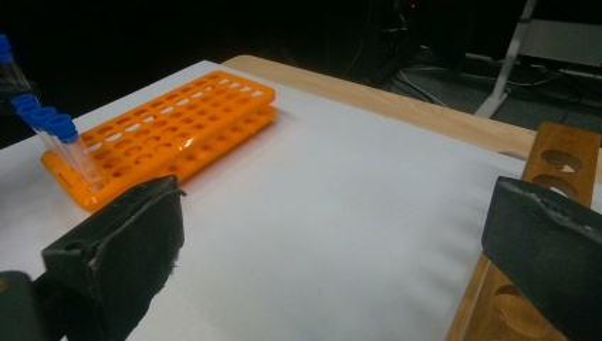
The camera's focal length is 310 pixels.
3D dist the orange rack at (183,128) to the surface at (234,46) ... 1311mm
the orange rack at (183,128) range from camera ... 339mm
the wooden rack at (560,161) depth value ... 210mm
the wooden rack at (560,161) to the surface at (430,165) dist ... 126mm
